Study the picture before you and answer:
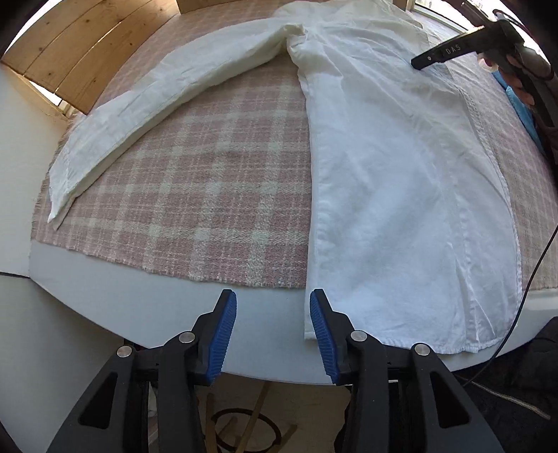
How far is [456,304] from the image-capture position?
11.2 centimetres

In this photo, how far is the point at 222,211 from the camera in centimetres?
14.9

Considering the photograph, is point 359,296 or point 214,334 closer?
point 214,334

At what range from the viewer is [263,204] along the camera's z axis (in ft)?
0.484

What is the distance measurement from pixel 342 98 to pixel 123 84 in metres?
0.313

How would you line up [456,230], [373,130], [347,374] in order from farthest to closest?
[373,130] → [456,230] → [347,374]

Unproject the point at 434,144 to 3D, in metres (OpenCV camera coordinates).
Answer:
(0.138, -0.075, 0.148)

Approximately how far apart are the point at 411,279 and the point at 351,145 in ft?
0.351

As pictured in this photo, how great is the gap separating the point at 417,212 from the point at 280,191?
0.100m

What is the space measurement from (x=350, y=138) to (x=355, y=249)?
3.37 inches

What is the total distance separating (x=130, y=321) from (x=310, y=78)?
264mm

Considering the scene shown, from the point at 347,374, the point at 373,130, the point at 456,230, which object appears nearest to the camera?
the point at 347,374

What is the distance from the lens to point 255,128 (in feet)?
0.538

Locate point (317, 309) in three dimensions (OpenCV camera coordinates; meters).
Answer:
(0.018, 0.038, 0.095)

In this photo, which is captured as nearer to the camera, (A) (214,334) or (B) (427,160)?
(A) (214,334)

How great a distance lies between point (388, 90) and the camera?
0.163 meters

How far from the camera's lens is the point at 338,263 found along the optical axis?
0.134 meters

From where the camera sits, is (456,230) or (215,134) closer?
(456,230)

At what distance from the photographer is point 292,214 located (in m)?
0.144

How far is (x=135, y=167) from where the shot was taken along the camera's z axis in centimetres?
16.7

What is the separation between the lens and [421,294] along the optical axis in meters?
0.121

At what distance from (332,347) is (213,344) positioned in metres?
0.045

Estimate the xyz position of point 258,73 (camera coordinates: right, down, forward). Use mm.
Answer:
(-20, -156, 184)
